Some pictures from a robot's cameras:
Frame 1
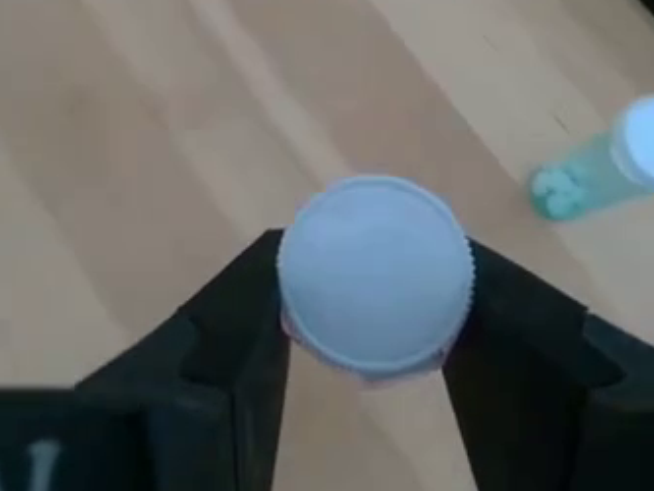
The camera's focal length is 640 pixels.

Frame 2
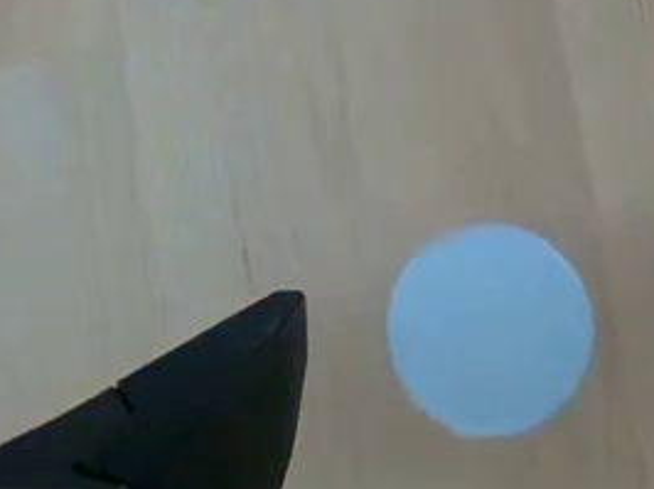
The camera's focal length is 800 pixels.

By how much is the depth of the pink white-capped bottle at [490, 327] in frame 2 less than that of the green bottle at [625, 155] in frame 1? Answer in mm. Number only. 82
